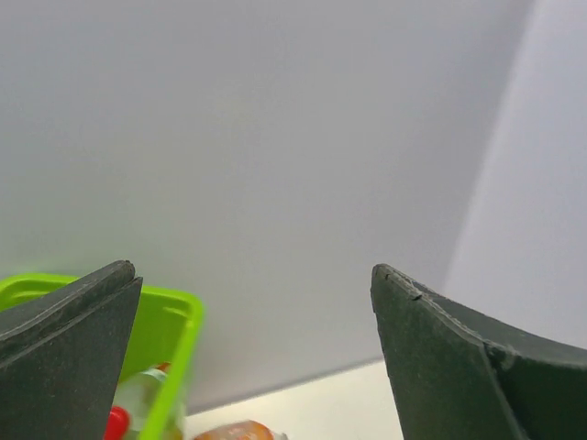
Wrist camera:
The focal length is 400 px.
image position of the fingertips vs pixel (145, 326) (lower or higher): higher
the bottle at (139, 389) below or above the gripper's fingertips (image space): below
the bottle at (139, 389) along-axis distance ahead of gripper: 0.056 m
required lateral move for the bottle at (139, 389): left
